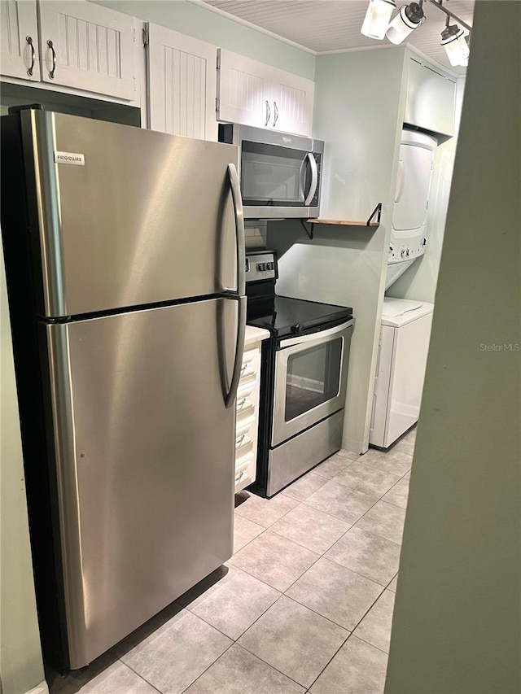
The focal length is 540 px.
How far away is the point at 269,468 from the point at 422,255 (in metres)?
1.96

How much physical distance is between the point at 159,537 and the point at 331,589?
0.80 meters

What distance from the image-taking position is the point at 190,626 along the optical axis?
2.03 metres

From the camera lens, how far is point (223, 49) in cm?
245

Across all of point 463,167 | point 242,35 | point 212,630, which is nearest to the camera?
point 463,167

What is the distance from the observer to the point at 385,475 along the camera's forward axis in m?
3.21

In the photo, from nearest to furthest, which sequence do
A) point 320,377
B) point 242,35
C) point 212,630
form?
point 212,630 < point 242,35 < point 320,377

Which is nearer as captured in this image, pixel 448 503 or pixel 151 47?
pixel 448 503

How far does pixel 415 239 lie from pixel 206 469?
2.24 m

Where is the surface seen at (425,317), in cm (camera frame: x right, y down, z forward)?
(108, -19, 356)

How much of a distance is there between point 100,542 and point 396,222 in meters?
2.37

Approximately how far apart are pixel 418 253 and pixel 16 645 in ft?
10.3

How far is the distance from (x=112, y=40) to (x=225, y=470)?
1656mm

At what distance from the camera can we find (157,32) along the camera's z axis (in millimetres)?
2080

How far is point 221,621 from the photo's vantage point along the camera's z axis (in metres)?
2.05

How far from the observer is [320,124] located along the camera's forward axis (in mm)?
3148

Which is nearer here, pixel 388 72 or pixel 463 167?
pixel 463 167

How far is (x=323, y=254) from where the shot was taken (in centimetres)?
333

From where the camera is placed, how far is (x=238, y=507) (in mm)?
2822

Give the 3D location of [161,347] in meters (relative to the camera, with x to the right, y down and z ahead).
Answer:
(-0.32, 0.00, 1.77)

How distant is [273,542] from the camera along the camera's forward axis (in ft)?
8.35

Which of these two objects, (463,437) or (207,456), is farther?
(207,456)

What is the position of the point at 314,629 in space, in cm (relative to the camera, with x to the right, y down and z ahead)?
(20, 106, 204)
